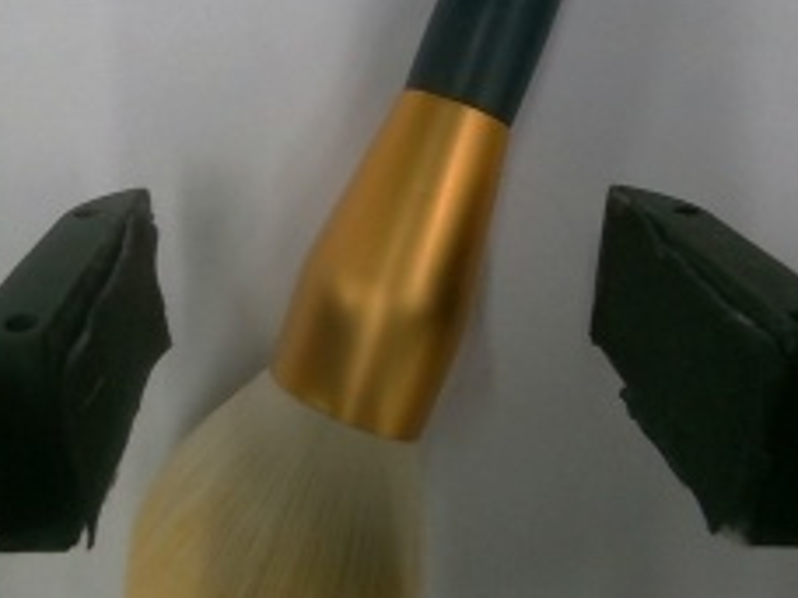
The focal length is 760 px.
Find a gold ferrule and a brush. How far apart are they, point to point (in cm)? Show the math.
Gold ferrule: at (390, 278), depth ≈ 10.2 cm
Brush: at (281, 515), depth ≈ 9.5 cm
Offset in the image plane ≈ 3.2 cm
Depth offset = 10.2 − 9.5 = 0.7 cm
Straight-line distance = √(offset in the image plane² + depth offset²) = √(3.2² + 0.7²) = 3.3 cm
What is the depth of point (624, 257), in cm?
9.3
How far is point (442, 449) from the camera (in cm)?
12.8
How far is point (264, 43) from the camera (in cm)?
12.3
